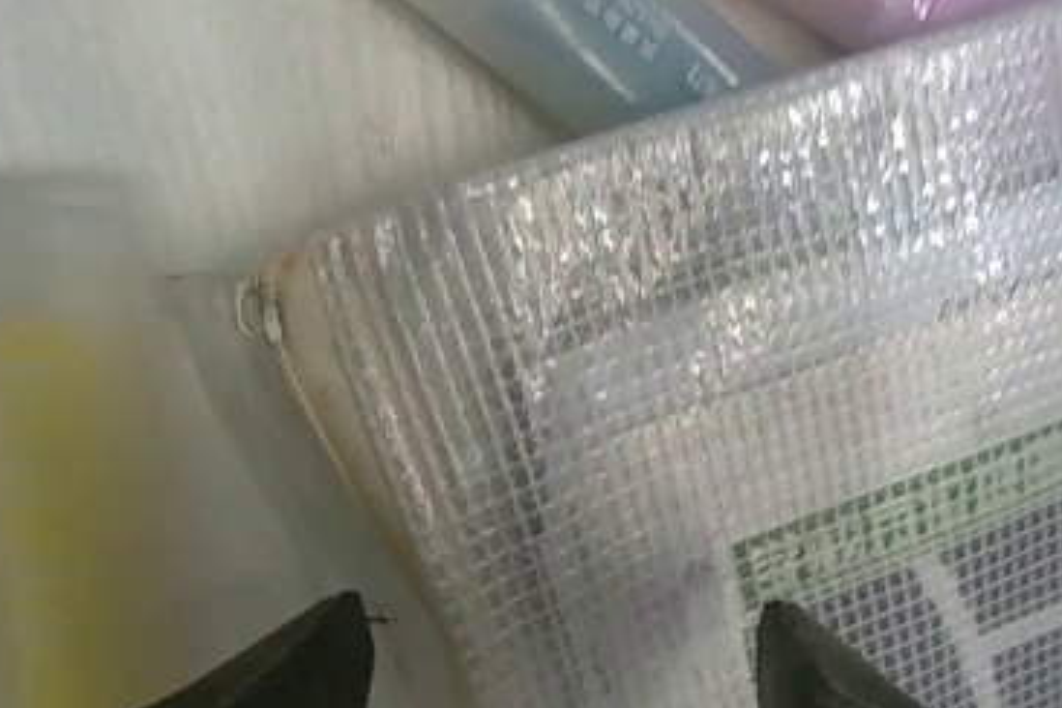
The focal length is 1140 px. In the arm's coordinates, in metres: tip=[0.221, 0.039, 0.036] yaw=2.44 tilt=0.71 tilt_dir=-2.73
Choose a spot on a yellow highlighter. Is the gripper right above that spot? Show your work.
Yellow highlighter: pixel (42, 259)
Where the gripper would land: (544, 612)
Error right in the image ≈ -0.058 m
Error up in the image ≈ 0.047 m
Image right, in the arm's axes = (cos(yaw), sin(yaw)) = (cos(2.44), sin(2.44)) = (-0.764, 0.645)
Image up, in the arm's axes = (-sin(yaw), cos(yaw)) = (-0.645, -0.764)
Move = error right × image right + error up × image up = -0.058 × (-0.764, 0.645) + 0.047 × (-0.645, -0.764) = (0.014, -0.073) m
Target = tip + move = (0.221, 0.039) + (0.014, -0.073) = (0.235, -0.034) m
Distance to move = √(0.014² + (-0.073)²) = 0.074 m
Lined up (within 0.02 m)? 0.074 ≥ 0.02, so no
